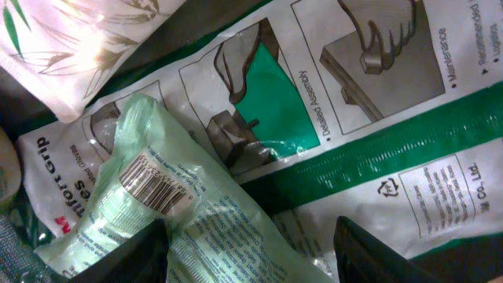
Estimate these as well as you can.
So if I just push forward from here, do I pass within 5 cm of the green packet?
Yes.
